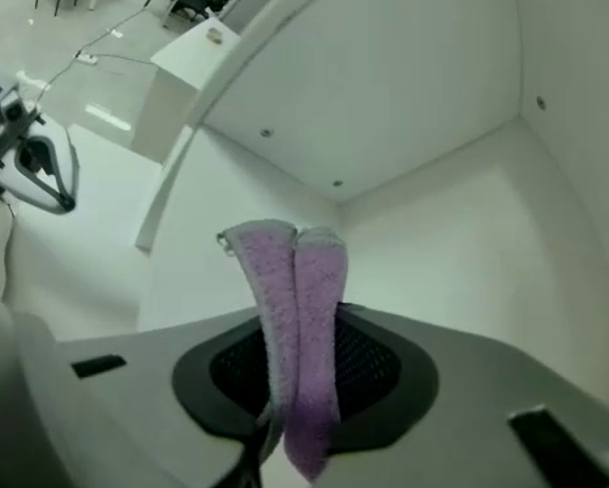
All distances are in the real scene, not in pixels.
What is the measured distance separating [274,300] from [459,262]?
0.725 feet

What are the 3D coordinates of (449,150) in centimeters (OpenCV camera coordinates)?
(20.0, -11.9, 21.1)

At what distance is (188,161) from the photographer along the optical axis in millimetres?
141

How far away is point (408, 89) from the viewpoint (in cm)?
13.4

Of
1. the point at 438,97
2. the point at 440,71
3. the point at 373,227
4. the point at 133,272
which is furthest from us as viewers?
the point at 133,272

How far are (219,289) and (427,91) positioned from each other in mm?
257

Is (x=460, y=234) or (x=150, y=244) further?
(x=150, y=244)

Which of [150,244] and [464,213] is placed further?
[150,244]

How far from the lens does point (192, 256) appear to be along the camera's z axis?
0.431ft

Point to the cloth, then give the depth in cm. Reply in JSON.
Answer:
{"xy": [303, 303], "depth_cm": 9.0}

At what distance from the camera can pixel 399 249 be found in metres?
0.250

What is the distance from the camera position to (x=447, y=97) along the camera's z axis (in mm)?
138

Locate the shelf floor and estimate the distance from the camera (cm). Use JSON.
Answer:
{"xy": [449, 256], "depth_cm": 20.5}

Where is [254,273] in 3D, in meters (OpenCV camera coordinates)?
(-0.022, 0.013, 0.087)

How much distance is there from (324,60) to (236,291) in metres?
0.199

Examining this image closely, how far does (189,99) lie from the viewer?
832 mm

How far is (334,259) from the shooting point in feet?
0.330

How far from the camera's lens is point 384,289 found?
256 mm

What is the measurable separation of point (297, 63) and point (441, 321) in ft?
0.978
